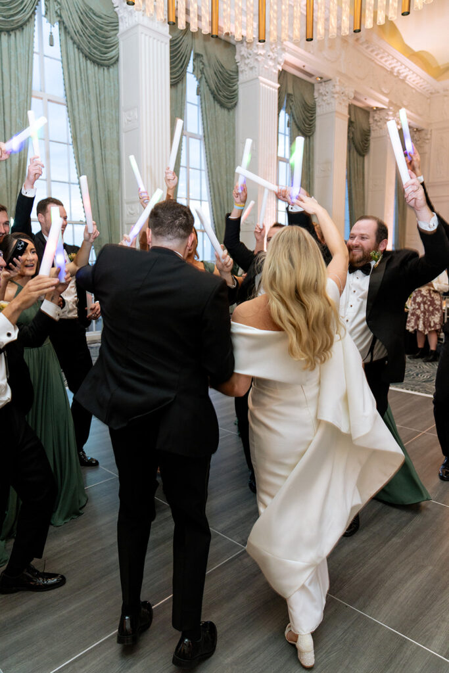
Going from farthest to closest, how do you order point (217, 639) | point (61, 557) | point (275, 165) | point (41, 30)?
point (275, 165), point (41, 30), point (61, 557), point (217, 639)

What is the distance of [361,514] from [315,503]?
3.74ft

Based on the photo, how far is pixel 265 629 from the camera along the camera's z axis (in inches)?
70.6

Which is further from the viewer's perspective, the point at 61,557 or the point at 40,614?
the point at 61,557

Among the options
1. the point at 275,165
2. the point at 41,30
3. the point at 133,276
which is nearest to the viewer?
the point at 133,276

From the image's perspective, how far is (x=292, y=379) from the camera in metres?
1.61

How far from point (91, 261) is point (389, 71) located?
888 cm

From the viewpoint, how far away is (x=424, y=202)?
6.46 feet

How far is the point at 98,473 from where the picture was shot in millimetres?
3049

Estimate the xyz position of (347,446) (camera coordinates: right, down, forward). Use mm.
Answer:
(447, 401, 1753)

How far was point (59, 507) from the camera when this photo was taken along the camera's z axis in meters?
2.51

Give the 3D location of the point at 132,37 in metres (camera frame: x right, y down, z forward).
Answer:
(-1.25, -4.05, 6.52)

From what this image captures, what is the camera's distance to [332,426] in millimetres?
1691

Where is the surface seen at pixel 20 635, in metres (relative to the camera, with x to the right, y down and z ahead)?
(-0.73, 1.08, 1.74)

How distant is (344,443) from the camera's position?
5.71ft

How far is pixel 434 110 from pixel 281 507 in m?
15.2

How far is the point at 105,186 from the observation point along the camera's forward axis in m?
6.81

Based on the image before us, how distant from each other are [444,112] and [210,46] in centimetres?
878

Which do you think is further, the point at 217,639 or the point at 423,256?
the point at 423,256

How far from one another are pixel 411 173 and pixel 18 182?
523 cm

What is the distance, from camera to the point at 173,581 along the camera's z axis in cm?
156

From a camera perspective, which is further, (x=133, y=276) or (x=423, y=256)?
(x=423, y=256)

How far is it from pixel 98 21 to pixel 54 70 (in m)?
0.89
